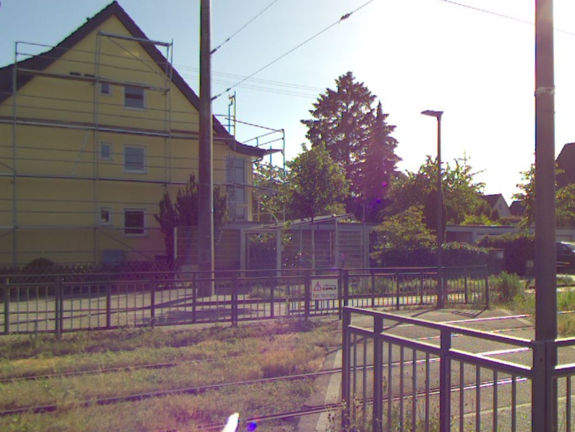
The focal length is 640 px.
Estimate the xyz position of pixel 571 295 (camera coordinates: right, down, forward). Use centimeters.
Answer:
(713, 192, 1545)

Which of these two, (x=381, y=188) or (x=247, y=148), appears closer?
(x=247, y=148)

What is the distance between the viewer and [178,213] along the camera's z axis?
30.7 meters

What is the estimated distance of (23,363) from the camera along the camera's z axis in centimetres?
874

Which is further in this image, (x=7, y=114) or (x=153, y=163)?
(x=153, y=163)

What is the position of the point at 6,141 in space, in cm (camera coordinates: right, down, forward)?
(-1140, -289, 2775)

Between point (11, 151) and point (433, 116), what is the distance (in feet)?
63.2

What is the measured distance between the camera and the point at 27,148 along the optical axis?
28049mm

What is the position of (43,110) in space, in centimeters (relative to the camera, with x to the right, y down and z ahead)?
(-1017, -424, 2837)

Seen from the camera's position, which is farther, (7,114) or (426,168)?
(426,168)

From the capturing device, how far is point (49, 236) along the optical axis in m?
28.3

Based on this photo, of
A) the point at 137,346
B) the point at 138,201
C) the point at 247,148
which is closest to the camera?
the point at 137,346

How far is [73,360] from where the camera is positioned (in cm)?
876

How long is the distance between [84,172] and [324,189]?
12.4m

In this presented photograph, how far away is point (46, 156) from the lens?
28.4 m

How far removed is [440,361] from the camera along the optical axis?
26.4ft

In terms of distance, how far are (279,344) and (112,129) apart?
2111cm

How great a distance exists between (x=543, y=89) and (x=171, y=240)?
24431 mm

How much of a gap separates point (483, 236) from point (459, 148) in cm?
3450

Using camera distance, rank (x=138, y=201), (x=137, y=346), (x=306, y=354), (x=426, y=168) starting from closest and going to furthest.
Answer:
1. (x=306, y=354)
2. (x=137, y=346)
3. (x=138, y=201)
4. (x=426, y=168)

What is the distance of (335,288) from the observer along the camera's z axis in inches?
494

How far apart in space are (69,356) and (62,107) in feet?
71.0

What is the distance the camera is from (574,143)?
164 ft
